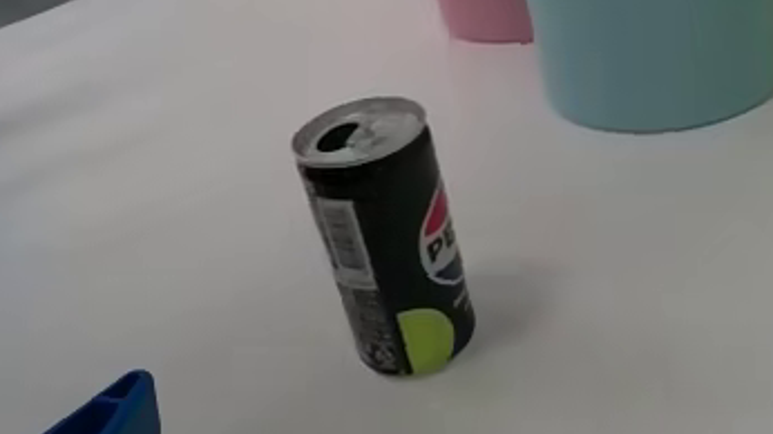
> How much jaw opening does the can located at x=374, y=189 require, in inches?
Maybe 1.9 in.
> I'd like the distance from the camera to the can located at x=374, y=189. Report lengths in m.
Somewhere near 0.317 m.
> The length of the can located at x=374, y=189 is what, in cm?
My estimate is 11.3 cm.
